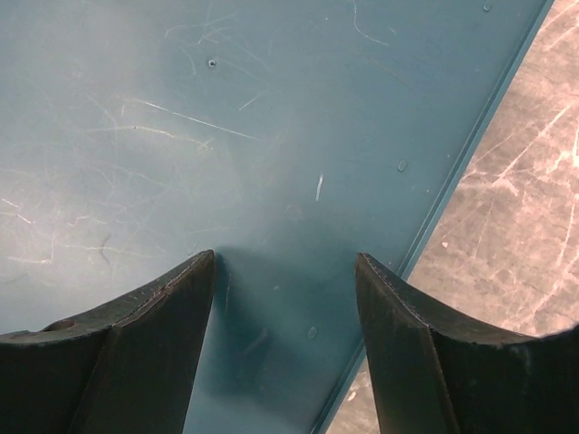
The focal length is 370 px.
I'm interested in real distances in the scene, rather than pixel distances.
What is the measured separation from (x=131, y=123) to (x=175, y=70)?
29 millimetres

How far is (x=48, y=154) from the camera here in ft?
0.51

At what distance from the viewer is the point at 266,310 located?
0.15 metres

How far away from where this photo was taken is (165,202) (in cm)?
15.5

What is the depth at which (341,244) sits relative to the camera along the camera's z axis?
15.4 cm

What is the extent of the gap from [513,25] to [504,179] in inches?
7.57

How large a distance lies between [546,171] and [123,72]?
339 mm

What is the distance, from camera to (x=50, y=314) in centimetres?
15.4

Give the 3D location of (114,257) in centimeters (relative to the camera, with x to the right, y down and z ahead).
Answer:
(-7.4, 1.7, 15.5)

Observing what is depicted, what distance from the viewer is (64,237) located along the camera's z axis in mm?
155

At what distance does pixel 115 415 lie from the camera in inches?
2.85

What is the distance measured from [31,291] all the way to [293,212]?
0.12m

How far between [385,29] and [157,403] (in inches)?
6.31

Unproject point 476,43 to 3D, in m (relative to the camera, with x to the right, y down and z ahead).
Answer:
(0.081, -0.075, 0.154)

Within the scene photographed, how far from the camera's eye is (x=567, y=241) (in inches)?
12.40

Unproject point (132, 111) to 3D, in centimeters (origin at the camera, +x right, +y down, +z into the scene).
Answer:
(-6.6, -4.5, 15.5)

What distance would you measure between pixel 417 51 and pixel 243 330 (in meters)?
0.14

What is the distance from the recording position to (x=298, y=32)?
0.509ft
